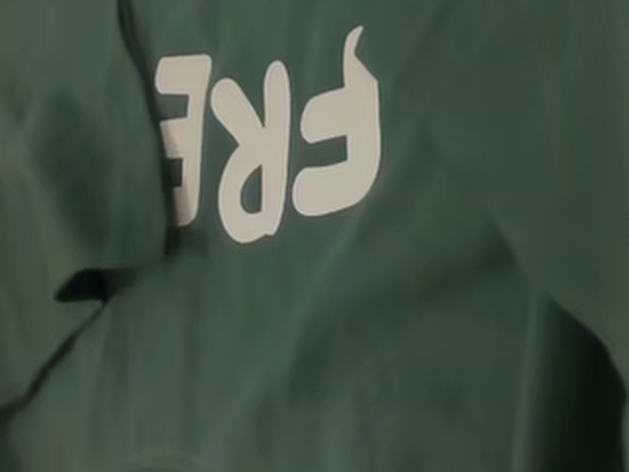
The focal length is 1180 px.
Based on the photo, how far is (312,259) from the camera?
0.314 meters

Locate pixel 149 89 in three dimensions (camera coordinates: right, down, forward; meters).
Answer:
(-0.054, -0.048, 0.392)

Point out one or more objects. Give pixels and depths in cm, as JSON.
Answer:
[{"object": "letters", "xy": [273, 149], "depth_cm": 33.5}]

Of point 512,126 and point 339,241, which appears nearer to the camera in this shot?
point 512,126

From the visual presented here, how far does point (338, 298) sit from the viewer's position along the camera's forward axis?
0.302 meters

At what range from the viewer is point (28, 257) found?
0.428 metres

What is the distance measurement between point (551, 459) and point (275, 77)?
14.5cm

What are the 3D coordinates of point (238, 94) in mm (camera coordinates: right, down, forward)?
(-23, -42, 351)

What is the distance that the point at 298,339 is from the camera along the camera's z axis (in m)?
0.315

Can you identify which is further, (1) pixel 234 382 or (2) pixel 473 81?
(1) pixel 234 382

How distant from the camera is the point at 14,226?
43.9cm

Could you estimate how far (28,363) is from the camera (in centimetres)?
42.8

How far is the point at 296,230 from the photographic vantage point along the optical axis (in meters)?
0.322

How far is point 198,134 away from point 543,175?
14.6cm

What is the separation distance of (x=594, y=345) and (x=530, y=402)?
18mm

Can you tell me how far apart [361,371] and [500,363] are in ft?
0.147

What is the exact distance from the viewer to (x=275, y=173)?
33.3 cm
